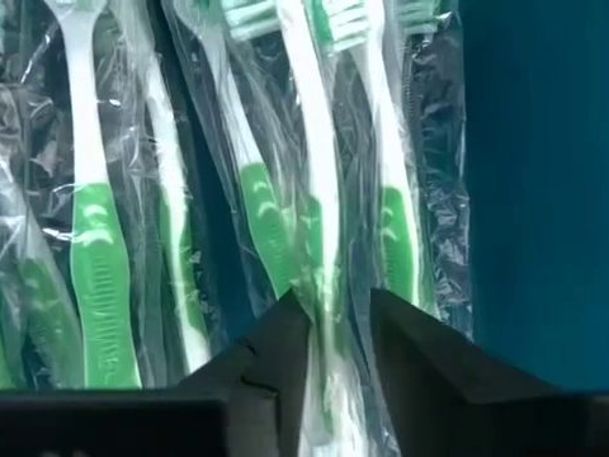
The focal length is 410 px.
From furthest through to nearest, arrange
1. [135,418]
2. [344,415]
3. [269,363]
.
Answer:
[344,415]
[269,363]
[135,418]

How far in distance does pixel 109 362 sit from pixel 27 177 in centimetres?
4.5

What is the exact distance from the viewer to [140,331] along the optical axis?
100mm

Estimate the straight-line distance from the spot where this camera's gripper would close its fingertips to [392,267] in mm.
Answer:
17

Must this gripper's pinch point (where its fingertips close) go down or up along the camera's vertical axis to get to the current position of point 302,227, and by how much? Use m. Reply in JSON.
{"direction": "up", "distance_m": 0.020}

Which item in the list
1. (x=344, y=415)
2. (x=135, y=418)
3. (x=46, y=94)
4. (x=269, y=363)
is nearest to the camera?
(x=135, y=418)

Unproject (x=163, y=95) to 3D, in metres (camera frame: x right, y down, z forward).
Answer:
(-0.033, -0.031, 0.095)

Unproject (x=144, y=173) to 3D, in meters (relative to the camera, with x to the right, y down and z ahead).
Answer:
(-0.038, -0.013, 0.096)

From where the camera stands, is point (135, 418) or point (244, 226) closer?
point (135, 418)

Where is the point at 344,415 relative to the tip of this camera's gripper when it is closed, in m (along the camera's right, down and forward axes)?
(0.002, 0.035, 0.011)

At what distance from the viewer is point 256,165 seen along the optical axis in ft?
0.33

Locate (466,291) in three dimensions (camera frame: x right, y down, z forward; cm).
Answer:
(4.8, 1.9, 12.3)

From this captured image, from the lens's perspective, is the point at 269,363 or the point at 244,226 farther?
the point at 244,226

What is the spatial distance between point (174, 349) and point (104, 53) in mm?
72

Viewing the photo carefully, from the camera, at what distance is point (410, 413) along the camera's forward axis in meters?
0.08

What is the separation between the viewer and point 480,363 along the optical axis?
66mm

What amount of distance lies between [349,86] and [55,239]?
7.6 centimetres

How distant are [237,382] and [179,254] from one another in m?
0.05

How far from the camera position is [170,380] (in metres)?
0.11

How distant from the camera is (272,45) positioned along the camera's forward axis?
94mm

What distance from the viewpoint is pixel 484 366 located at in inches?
2.56

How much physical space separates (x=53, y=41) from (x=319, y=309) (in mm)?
84

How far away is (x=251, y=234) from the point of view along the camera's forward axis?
0.341 ft

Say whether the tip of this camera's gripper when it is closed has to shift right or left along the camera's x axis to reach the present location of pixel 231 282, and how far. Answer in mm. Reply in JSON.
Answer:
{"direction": "left", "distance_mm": 29}

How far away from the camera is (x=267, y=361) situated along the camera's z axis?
0.07 meters

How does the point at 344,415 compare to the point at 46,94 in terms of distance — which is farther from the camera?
the point at 344,415

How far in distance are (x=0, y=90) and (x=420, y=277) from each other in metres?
0.11
